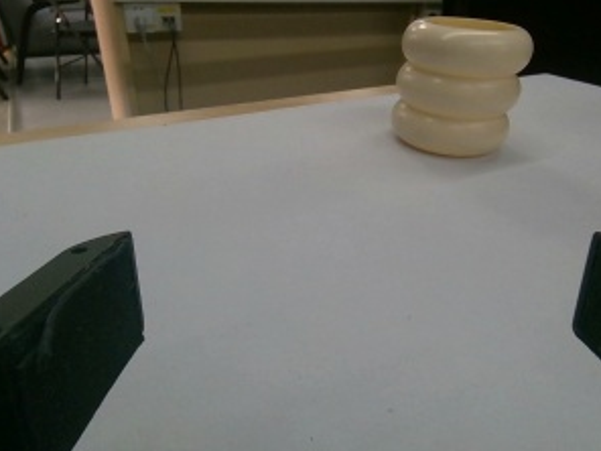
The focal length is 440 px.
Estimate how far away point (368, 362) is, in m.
0.185
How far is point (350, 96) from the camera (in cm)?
60.4
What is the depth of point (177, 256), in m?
0.243
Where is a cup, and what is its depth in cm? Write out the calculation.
Pixel: (461, 88)
Edge pixels: (396, 77), (519, 96)
Span in the image = √((519 - 396)² + (96 - 77)²) = 124 px
Real span ≈ 10.1 cm
Distance = focal length × real span / span in the image = 440 × 10.1 / 124 = 35.8 cm
